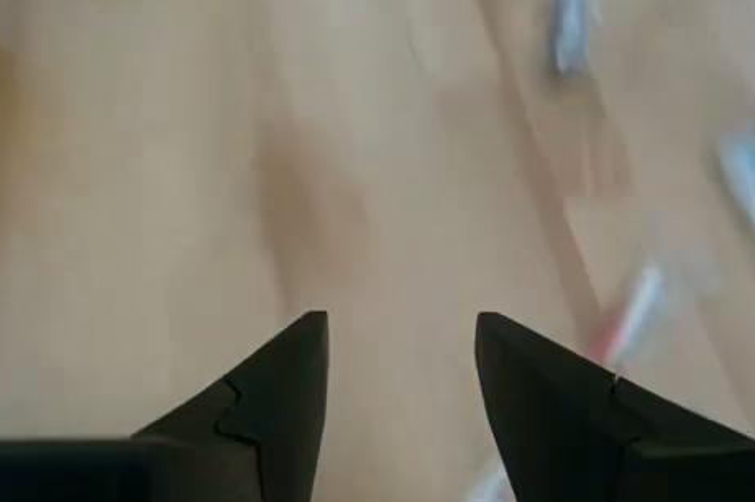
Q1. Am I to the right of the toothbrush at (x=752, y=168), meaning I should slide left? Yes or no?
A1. no

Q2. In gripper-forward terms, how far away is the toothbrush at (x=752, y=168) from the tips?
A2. Only counting the approach direction, the toothbrush at (x=752, y=168) is forward of the fingertip plane by 178 mm.

